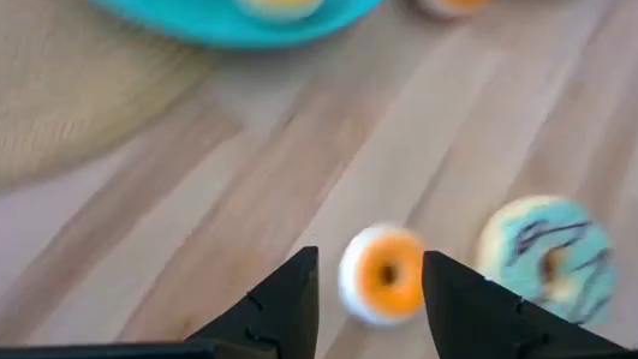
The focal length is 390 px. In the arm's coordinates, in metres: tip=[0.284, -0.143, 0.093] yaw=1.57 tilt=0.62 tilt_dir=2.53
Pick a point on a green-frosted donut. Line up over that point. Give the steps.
Green-frosted donut: pixel (544, 253)
Where the gripper would land: (293, 263)
Offset right in the image ≈ 0.125 m
Offset up in the image ≈ 0.004 m
Image right, in the arm's axes = (cos(yaw), sin(yaw)) = (cos(1.57), sin(1.57)) = (0.001, 1.000)
Image up, in the arm's axes = (-sin(yaw), cos(yaw)) = (-1.000, 0.001)
Move = offset right × image right + offset up × image up = 0.125 × (0.001, 1.000) + 0.004 × (-1.000, 0.001) = (-0.004, 0.125) m
Target = tip + move = (0.284, -0.143) + (-0.004, 0.125) = (0.280, -0.018) m
Length of the move = √((-0.004)² + 0.125²) = 0.125 m
Lined up already (within 0.02 m)? 0.125 ≥ 0.02, so no
